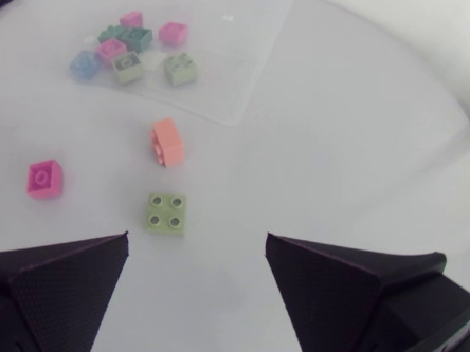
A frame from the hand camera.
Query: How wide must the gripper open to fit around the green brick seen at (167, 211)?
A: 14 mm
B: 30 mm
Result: B
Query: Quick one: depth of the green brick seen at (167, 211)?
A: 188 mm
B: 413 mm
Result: A
